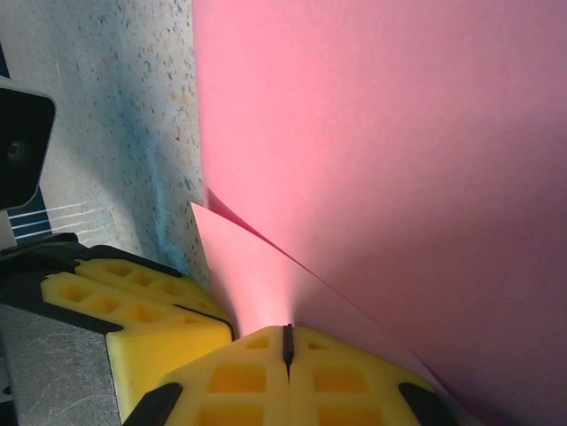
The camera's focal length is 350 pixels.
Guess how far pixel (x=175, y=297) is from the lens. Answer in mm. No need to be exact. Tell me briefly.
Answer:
125 mm or so.
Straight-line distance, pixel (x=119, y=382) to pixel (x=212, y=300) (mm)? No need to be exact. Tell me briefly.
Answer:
Roughly 43 mm.
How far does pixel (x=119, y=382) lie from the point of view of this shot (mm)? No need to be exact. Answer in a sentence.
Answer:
It's about 95 mm away.
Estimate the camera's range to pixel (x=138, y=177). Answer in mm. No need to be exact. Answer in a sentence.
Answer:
The camera is 164 mm from pixel (x=138, y=177).
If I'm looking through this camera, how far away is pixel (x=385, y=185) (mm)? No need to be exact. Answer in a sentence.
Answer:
I'd say 62 mm.
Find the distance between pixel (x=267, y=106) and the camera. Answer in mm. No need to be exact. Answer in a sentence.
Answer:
It's about 81 mm away.
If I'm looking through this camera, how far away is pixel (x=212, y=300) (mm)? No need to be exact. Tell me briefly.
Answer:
131 mm or so.
